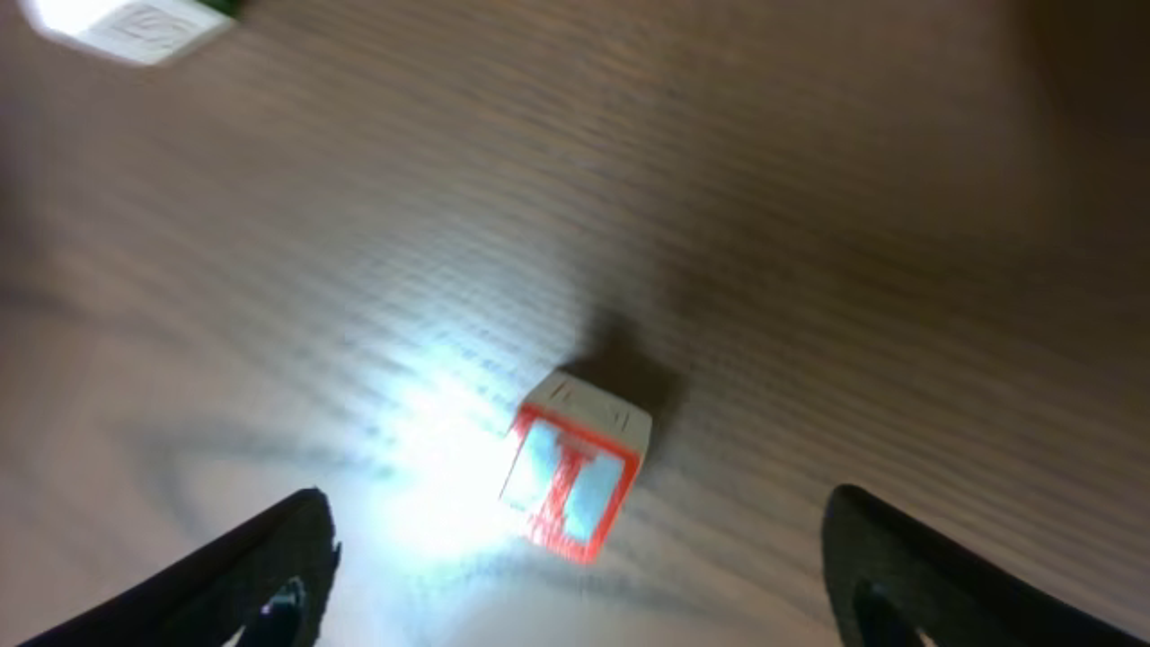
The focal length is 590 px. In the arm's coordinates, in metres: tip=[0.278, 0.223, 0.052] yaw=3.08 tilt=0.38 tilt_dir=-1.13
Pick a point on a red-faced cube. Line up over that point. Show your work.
Red-faced cube: pixel (581, 430)
Where the gripper would land: (597, 469)
Offset right in the image ≈ -0.003 m
Offset up in the image ≈ 0.008 m
Image right, in the arm's axes = (cos(yaw), sin(yaw)) = (cos(3.08), sin(3.08)) = (-0.998, 0.062)
Image up, in the arm's axes = (-sin(yaw), cos(yaw)) = (-0.062, -0.998)
Move = offset right × image right + offset up × image up = -0.003 × (-0.998, 0.062) + 0.008 × (-0.062, -0.998) = (0.002, -0.008) m
New position = tip + move = (0.278, 0.223) + (0.002, -0.008) = (0.280, 0.215) m
Distance to move = √(0.002² + (-0.008)²) = 0.008 m
Lined up already (within 0.02 m)? 0.008 < 0.02, so yes
